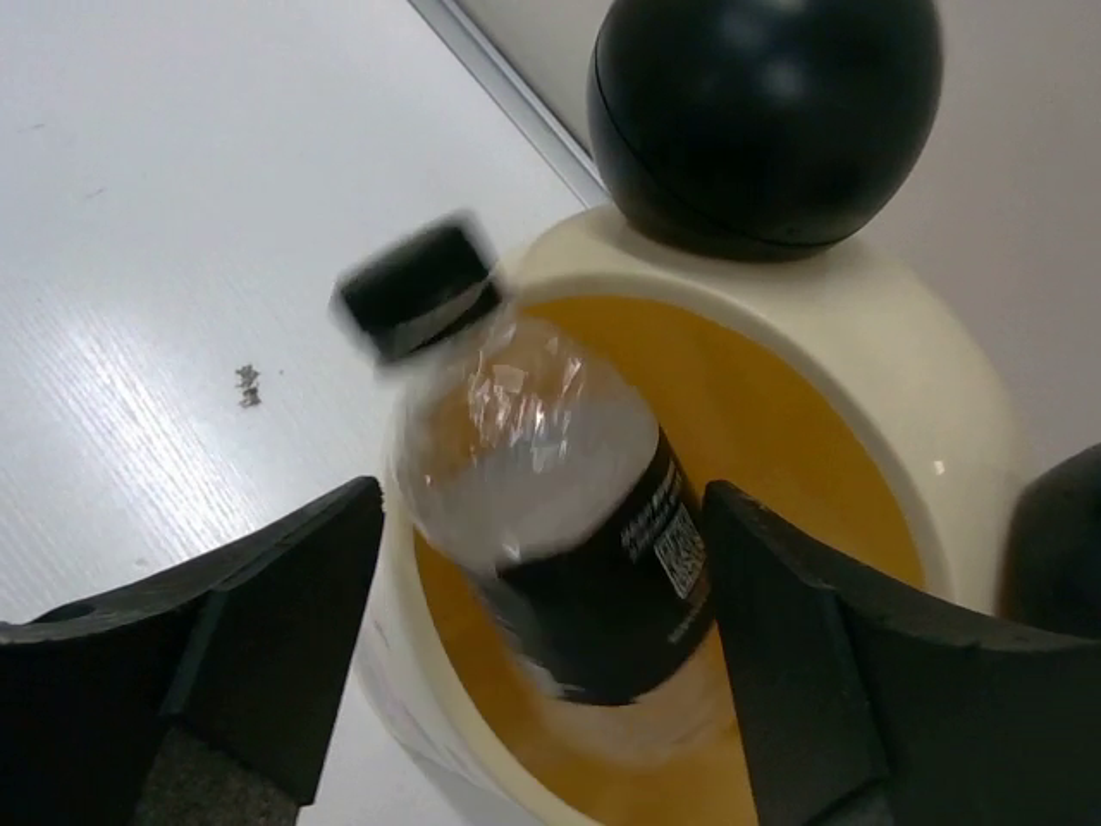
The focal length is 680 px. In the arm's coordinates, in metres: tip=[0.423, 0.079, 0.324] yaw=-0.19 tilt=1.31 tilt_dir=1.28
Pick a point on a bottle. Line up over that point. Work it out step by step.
Bottle: pixel (541, 477)
Where the gripper would land: (539, 494)
Error right in the image ≈ -0.002 m
Error up in the image ≈ 0.003 m
Image right, in the arm's axes = (cos(yaw), sin(yaw)) = (cos(-0.19), sin(-0.19)) = (0.982, -0.189)
Image up, in the arm's axes = (-sin(yaw), cos(yaw)) = (0.189, 0.982)
Move = error right × image right + error up × image up = -0.002 × (0.982, -0.189) + 0.003 × (0.189, 0.982) = (-0.001, 0.003) m
New position = tip + move = (0.423, 0.079) + (-0.001, 0.003) = (0.422, 0.082) m
Distance to move = √((-0.001)² + 0.003²) = 0.003 m
Lined up before moving (within 0.02 m)? 0.003 < 0.02, so yes
